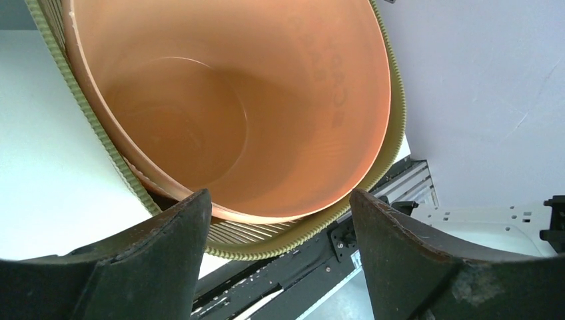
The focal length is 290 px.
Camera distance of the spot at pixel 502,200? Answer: 686 millimeters.
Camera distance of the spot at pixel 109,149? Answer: 134 millimeters.
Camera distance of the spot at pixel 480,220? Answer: 398 millimeters.
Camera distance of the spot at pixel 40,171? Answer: 348 millimeters.
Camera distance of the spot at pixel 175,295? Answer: 100 millimeters.
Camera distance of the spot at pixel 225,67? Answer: 401 millimeters.
